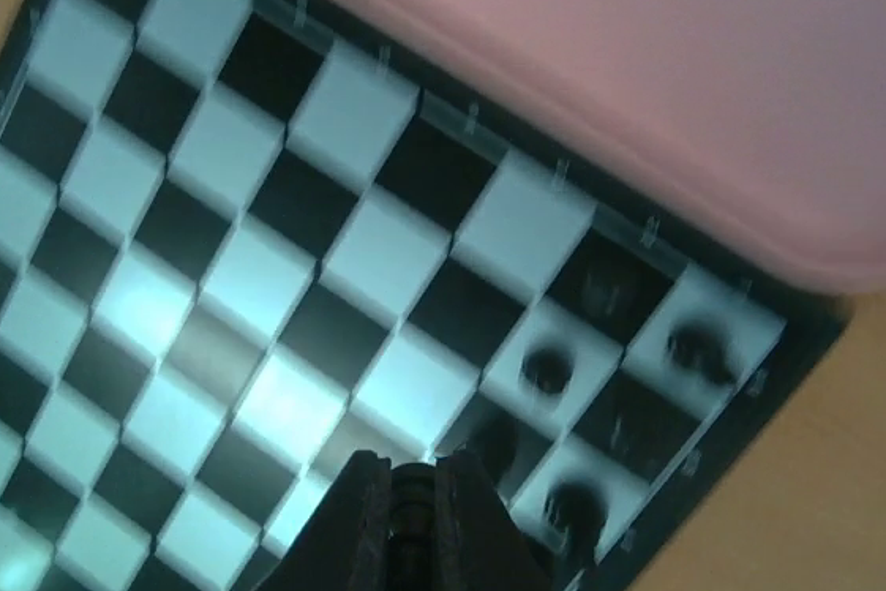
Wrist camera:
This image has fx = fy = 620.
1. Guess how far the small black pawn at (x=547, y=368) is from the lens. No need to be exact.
0.19 meters.
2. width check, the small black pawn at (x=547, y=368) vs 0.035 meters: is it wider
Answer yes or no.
No.
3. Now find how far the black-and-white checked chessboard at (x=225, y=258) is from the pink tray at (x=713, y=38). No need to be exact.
0.17 meters.
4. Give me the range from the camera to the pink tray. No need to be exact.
0.19 meters.
